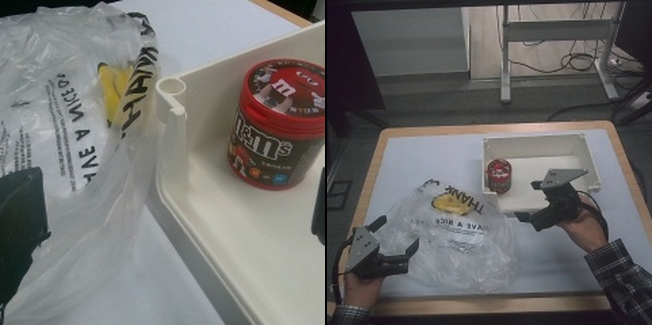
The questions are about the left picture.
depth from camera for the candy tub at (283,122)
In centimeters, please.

17.6 cm

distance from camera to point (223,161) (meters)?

0.245 m

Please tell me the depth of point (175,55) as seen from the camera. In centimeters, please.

35.1 cm

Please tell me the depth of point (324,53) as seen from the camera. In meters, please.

0.256 m

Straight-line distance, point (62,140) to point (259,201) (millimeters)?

173 mm

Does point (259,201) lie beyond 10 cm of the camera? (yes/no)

yes

